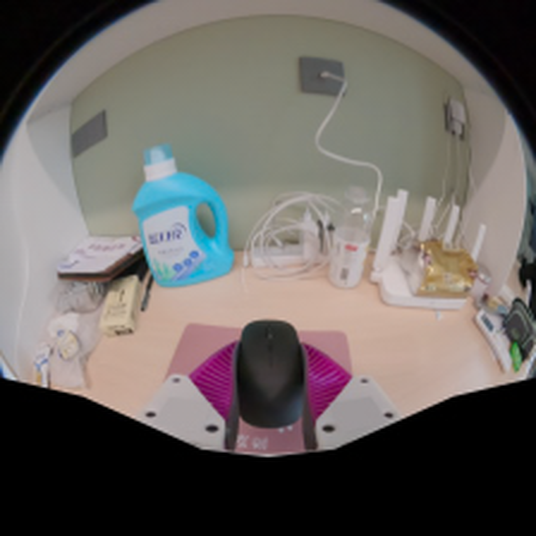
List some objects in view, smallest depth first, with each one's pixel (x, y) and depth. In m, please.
pink mouse pad: [199, 340]; 0.305 m
clear plastic bottle: [352, 230]; 0.316 m
beige small box: [123, 302]; 0.329 m
white wifi router: [386, 273]; 0.358 m
blue detergent bottle: [178, 254]; 0.367 m
white power strip: [293, 254]; 0.441 m
white cable: [269, 228]; 0.469 m

